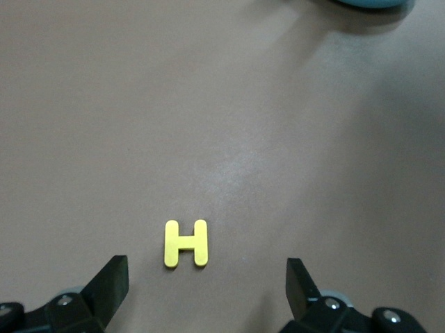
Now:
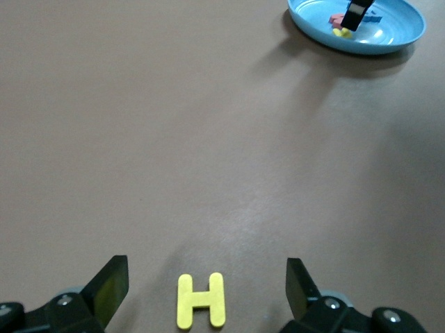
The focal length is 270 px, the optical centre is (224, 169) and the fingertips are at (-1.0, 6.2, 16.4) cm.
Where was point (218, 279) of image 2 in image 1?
[202, 225]
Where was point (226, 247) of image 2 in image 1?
[211, 197]
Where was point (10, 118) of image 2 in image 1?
out of view
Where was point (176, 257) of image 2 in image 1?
[164, 205]
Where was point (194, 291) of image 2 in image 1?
[180, 235]
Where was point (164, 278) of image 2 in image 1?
[152, 223]
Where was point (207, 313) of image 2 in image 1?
[192, 254]
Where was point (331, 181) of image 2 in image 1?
[314, 139]
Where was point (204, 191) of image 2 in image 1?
[191, 143]
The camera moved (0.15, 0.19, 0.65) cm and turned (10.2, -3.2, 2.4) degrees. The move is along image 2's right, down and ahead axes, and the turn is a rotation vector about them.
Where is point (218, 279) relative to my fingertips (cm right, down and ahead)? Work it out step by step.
In image 1: (202, 225)
Lens distortion: small
Corrected for the turn = (202, 225) rotated by (-10.2, 3.2, -2.4) degrees = (220, 278)
Shift in x = 220 - 218 = 2 px, too small to triangulate
Depth ~ 17.6 cm
Right of the camera = (x - centre x) * depth / focal length = (218 - 224) * 17.6 / 270 = -0.4 cm
Down from the camera = (y - centre y) * depth / focal length = (279 - 169) * 17.6 / 270 = 7.2 cm
Offset = (right, down, depth) - fingertips = (-0.4, 7.2, 17.6) - (-1.0, 6.2, 16.4) = (0.6, 1.0, 1.2) cm
Between the fingers? maybe
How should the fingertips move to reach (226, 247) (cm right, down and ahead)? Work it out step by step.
In image 1: (211, 197)
Lens distortion: small
Corrected for the turn = (211, 197) rotated by (-10.2, 3.2, -2.4) degrees = (228, 247)
Shift in x = 228 - 226 = 2 px, too small to triangulate
Depth ~ 19.7 cm
Right of the camera = (x - centre x) * depth / focal length = (226 - 224) * 19.7 / 270 = 0.1 cm
Down from the camera = (y - centre y) * depth / focal length = (247 - 169) * 19.7 / 270 = 5.7 cm
Offset = (right, down, depth) - fingertips = (0.1, 5.7, 19.7) - (-1.0, 6.2, 16.4) = (1.1, -0.5, 3.3) cm
Between the fingers? no
